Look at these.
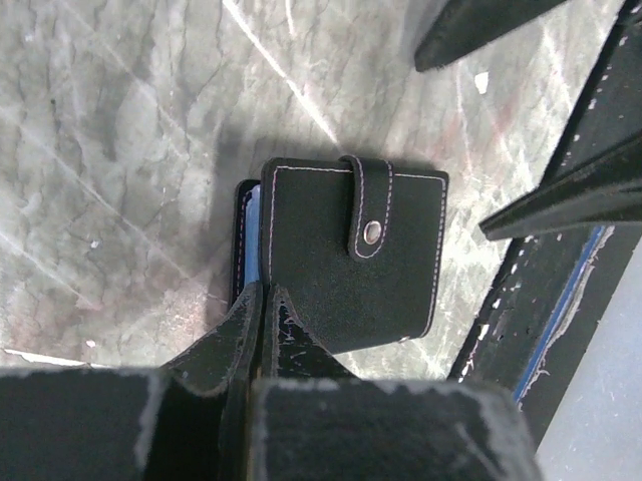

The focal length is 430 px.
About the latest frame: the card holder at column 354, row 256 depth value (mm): 169
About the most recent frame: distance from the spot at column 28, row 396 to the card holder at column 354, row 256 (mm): 142
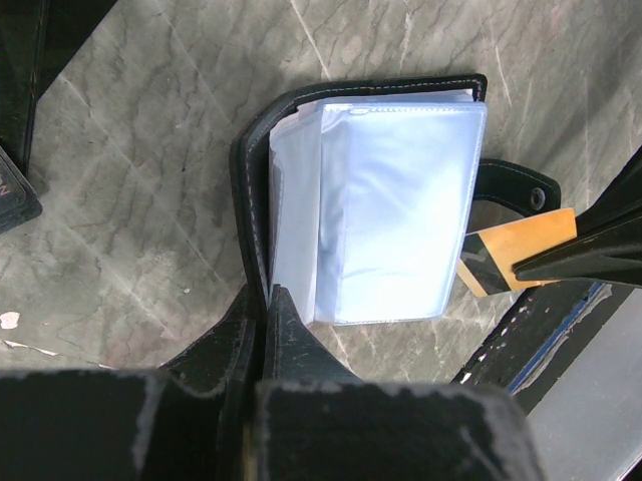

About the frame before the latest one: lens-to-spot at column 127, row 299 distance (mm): 150
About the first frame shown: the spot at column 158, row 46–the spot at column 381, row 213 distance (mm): 99
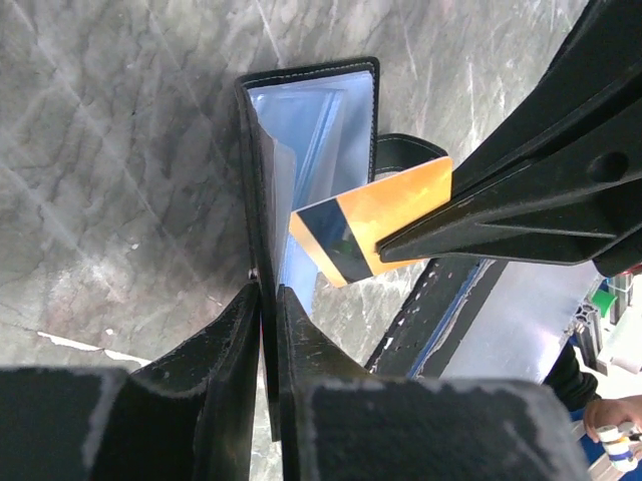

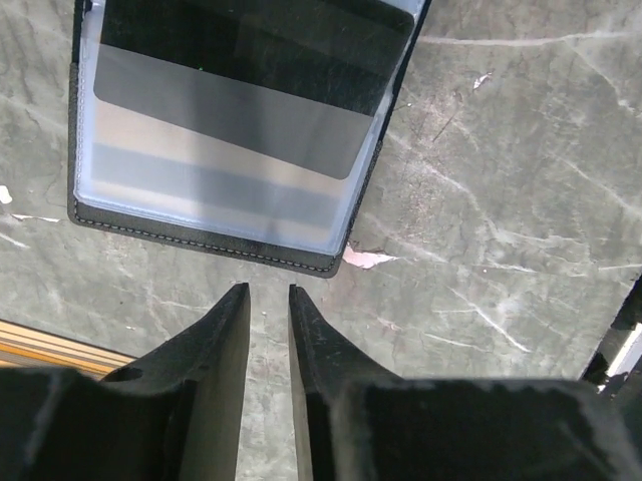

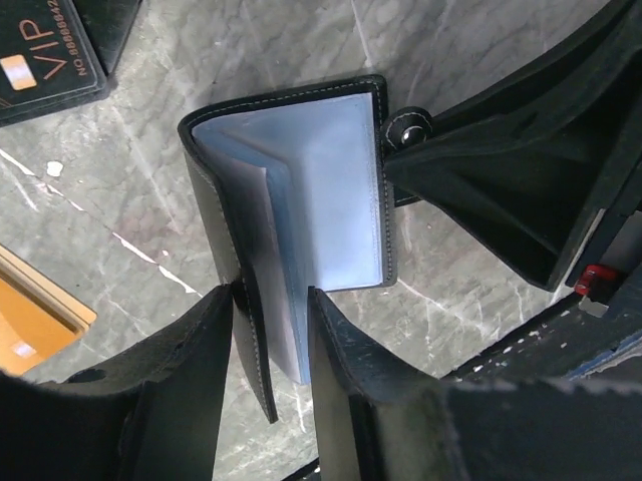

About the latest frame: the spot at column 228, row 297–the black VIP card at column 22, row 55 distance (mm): 115
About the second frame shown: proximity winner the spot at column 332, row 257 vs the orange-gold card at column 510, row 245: spot at column 332, row 257
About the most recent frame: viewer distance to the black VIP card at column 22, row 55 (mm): 145
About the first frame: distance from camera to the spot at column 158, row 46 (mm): 135
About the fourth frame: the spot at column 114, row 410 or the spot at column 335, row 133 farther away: spot at column 335, row 133
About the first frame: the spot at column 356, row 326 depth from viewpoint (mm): 180
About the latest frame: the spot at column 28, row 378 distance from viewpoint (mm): 228
